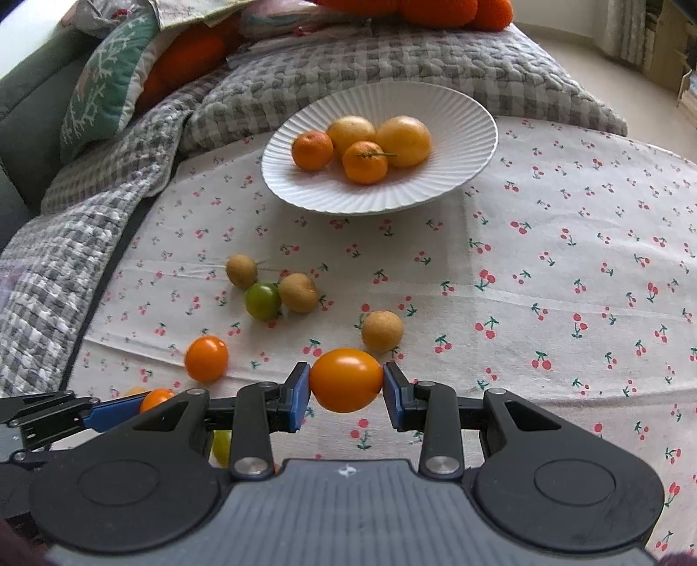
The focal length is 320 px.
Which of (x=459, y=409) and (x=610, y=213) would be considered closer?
(x=459, y=409)

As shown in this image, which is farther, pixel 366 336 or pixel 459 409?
pixel 366 336

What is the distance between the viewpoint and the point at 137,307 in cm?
28.1

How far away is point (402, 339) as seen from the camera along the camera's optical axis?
8.00 inches

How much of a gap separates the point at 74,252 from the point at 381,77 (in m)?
0.425

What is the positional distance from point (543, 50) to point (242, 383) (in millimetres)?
561

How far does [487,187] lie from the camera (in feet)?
0.822

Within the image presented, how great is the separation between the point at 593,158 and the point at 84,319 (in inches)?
23.25

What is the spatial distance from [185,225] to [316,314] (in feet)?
0.678

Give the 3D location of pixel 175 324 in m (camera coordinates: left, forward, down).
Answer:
(0.150, 0.258, 0.025)

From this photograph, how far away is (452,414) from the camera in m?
0.079

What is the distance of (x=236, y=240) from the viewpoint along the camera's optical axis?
0.947 feet

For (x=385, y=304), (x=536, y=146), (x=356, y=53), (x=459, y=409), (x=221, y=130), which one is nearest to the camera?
(x=459, y=409)

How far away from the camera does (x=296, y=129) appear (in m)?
0.302

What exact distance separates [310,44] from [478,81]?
10.64 inches

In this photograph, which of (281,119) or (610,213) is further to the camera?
(281,119)

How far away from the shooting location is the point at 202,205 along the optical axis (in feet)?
1.102

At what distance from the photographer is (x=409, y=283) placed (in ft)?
0.730

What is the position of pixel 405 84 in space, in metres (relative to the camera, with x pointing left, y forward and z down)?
(-0.065, 0.295, -0.231)

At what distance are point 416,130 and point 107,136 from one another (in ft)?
1.616

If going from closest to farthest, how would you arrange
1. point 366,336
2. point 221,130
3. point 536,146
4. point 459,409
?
point 459,409
point 366,336
point 536,146
point 221,130

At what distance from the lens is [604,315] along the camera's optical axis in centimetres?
17.5

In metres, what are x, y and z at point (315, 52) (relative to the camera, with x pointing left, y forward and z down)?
(0.042, 0.355, -0.336)
